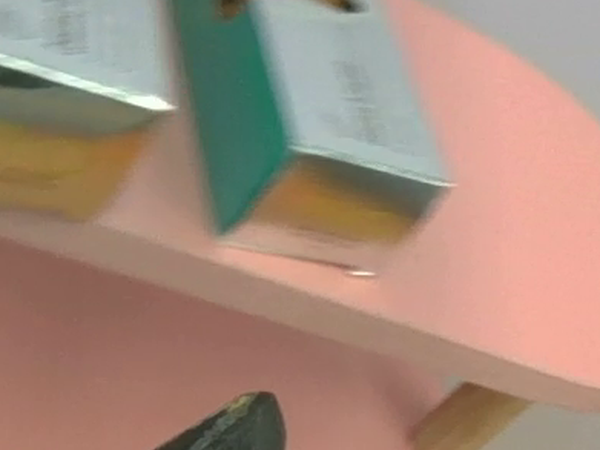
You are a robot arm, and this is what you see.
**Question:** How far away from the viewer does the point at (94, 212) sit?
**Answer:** Somewhere near 0.249 metres.

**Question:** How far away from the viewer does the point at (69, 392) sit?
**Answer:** Somewhere near 0.420 metres.

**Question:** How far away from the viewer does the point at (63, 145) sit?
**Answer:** Somewhere near 0.231 metres.

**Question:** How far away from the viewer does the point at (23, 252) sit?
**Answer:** Somewhere near 0.456 metres.

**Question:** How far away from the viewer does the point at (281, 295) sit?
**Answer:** Somewhere near 0.272 metres.

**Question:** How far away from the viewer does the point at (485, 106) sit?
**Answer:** Somewhere near 0.388 metres.

